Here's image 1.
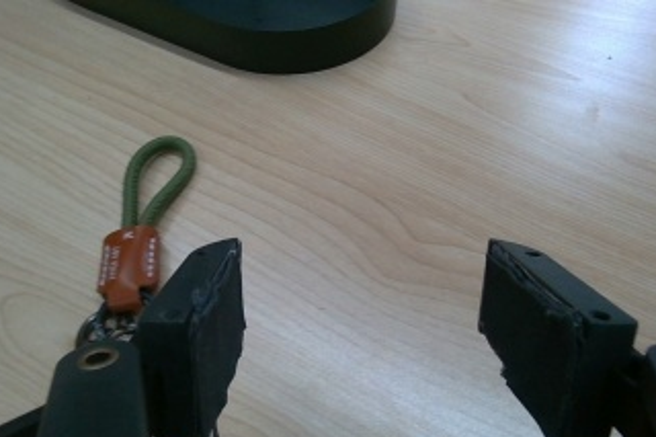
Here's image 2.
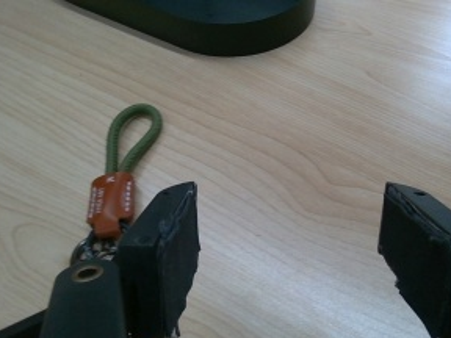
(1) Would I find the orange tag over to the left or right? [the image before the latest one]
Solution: left
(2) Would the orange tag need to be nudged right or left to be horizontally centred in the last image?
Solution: right
